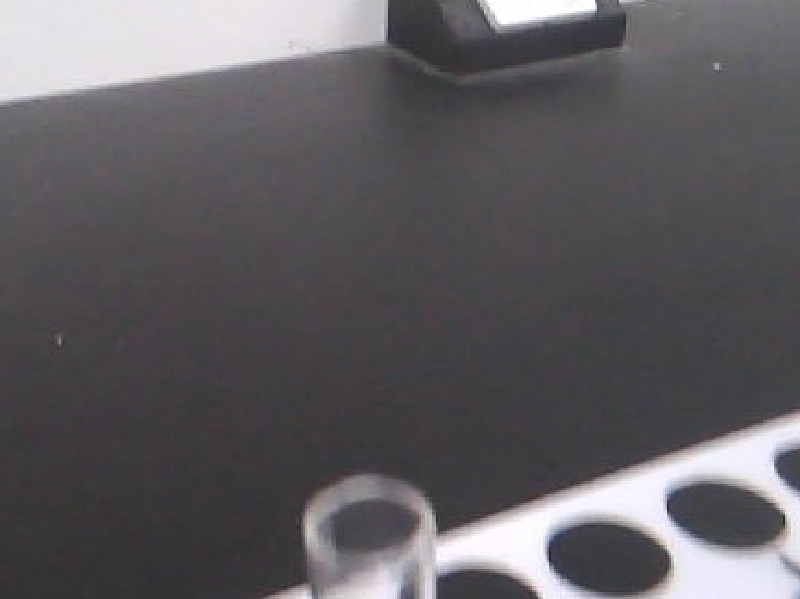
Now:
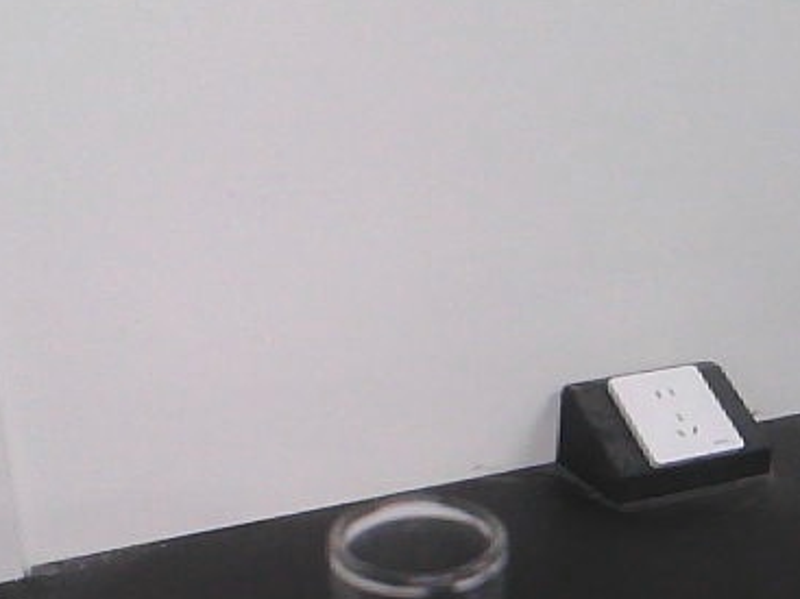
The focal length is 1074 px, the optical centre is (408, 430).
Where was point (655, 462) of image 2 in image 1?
[497, 25]
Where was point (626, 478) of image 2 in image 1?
[465, 42]
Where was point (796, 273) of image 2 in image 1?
out of view
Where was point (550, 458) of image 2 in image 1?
[378, 37]
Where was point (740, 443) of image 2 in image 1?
[593, 5]
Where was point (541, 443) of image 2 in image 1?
[367, 17]
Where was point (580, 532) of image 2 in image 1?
[414, 103]
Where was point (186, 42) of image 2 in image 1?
out of view
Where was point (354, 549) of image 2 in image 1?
on the gripper
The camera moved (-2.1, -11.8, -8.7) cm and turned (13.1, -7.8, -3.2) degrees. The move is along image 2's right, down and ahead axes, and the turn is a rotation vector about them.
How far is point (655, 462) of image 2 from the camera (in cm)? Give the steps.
In image 1: (497, 25)
Lens distortion: small
With the camera's turn undone = (497, 25) rotated by (-13.1, 7.8, 3.2) degrees = (653, 291)
Parallax in y = 291 - 462 = -171 px
Pixels from centre = 291 - 430 = -139 px
Depth = (focal length · move down - pixels from centre · move ahead) / parallax = (1074 · (-11.8) - (-139) · (-8.7)) / (-171) = (-12673.2 - 1209.3) / (-171) = -13882.5 / (-171) = 81.2 cm
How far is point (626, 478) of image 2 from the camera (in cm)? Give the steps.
In image 1: (465, 42)
Lens distortion: small
With the camera's turn undone = (465, 42) rotated by (-13.1, 7.8, 3.2) degrees = (621, 306)
Parallax in y = 306 - 478 = -172 px
Pixels from centre = 306 - 430 = -124 px
Depth = (focal length · move down - pixels from centre · move ahead) / parallax = (1074 · (-11.8) - (-124) · (-8.7)) / (-172) = (-12673.2 - 1078.8) / (-172) = -13752 / (-172) = 80.0 cm
